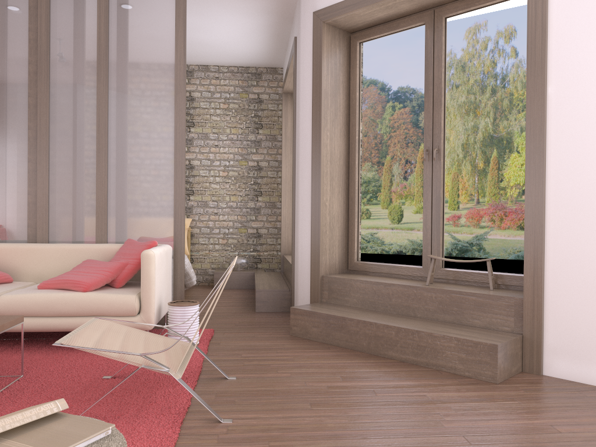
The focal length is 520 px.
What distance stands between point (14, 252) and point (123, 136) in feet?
4.49

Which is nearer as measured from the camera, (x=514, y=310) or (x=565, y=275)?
(x=565, y=275)

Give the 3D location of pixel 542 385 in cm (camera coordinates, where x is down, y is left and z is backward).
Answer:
(98, -147, -311)

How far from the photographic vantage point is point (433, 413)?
8.66ft

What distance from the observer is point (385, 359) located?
3.66 meters

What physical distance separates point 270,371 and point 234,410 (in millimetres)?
713

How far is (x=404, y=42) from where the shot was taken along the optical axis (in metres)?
4.49

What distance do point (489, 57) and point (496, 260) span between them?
1.55m

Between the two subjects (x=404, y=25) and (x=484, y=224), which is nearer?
(x=484, y=224)

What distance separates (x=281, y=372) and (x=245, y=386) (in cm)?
34

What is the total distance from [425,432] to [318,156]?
2.78 meters

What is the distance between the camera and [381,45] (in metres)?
4.66

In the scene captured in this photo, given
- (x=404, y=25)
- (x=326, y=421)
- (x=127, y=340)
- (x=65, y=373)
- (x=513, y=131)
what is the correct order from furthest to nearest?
(x=404, y=25) → (x=513, y=131) → (x=65, y=373) → (x=127, y=340) → (x=326, y=421)

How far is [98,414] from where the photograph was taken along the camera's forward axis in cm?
256

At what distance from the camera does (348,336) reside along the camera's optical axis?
394 centimetres

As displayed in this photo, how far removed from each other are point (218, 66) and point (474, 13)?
444 cm

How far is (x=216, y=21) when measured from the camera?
5.90 m

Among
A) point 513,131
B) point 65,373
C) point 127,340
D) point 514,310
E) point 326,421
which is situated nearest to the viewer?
point 326,421

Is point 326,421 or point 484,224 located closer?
point 326,421

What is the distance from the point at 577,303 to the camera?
3.18 meters

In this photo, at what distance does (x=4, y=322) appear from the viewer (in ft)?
9.55

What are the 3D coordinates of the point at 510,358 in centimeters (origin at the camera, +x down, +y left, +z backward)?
(85, -134, -325)

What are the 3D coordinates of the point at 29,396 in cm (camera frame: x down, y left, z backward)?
(93, 145, -279)
